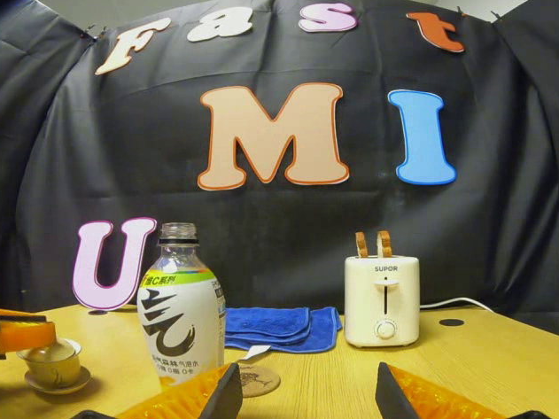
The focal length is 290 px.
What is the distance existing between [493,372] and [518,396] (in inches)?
3.95

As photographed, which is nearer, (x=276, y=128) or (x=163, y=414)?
(x=163, y=414)

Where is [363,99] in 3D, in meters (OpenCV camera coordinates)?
(0.279, -0.450, 0.893)

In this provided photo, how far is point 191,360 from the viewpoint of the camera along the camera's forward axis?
0.209 m

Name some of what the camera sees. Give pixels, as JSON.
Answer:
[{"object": "teacup", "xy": [51, 363]}]

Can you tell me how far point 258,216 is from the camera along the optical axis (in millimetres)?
874

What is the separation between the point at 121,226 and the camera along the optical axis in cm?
89.9

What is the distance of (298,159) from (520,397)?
2.861 feet

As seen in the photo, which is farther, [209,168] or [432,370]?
[209,168]

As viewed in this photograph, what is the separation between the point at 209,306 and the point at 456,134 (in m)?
1.047

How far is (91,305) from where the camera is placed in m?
0.804

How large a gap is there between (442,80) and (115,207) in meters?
1.356

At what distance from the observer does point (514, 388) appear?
0.216 metres

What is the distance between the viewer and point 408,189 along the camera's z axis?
0.870 m

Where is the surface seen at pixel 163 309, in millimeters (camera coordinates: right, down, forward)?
(-104, 94, 216)

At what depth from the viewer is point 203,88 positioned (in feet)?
2.914

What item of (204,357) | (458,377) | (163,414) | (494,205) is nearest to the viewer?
(163,414)

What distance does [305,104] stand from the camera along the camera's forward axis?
35.05 inches
